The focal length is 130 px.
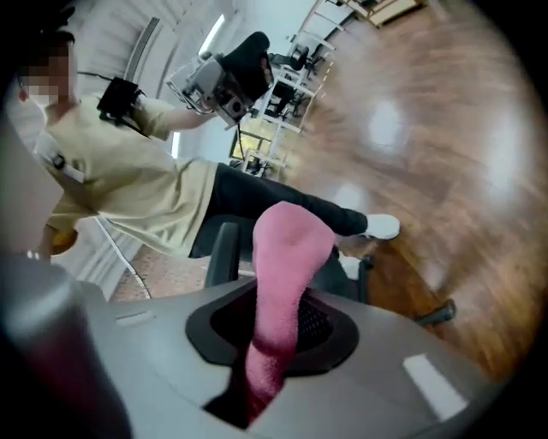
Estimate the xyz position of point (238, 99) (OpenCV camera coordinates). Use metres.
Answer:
(-0.067, -0.207, 0.180)

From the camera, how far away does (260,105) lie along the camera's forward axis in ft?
5.44

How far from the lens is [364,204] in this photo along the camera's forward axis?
651 millimetres

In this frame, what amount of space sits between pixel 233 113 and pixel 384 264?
0.73 m

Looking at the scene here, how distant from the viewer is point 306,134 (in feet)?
5.52

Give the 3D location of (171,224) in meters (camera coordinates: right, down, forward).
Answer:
(-0.310, 0.026, 0.322)

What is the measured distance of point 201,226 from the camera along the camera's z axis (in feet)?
1.16

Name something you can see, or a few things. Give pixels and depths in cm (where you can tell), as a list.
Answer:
- white shoe (381, 227): 46.7 cm
- beige shirt (129, 189)

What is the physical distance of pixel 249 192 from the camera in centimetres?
38.0

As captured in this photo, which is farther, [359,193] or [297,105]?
[297,105]

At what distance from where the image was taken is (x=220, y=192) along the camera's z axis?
35.9 cm

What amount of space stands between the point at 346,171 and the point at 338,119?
641 millimetres

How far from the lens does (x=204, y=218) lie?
0.36m

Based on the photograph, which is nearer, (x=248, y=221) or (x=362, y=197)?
(x=248, y=221)

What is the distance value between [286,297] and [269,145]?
456.0 cm

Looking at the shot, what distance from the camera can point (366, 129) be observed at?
2.260ft

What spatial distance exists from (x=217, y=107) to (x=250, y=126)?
14.866ft

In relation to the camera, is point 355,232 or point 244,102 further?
point 355,232
